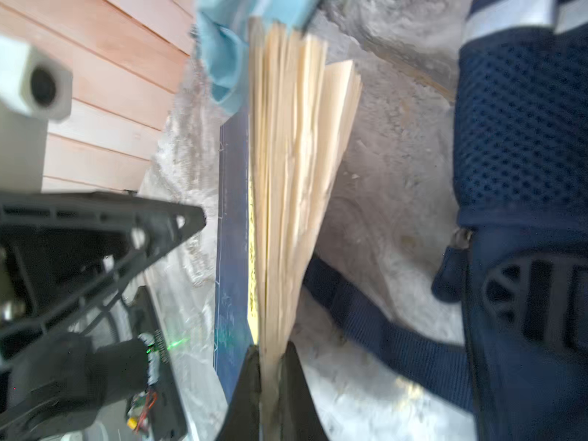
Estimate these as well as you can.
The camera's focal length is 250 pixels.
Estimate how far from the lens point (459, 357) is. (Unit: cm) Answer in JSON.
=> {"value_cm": 13.2}
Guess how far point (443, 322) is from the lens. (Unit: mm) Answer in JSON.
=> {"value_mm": 138}
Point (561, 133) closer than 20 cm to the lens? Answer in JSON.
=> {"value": true}
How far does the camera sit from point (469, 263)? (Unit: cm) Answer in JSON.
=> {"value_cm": 10.9}
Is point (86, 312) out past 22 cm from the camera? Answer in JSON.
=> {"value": false}
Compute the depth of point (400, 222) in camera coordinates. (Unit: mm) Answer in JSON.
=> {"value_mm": 154}
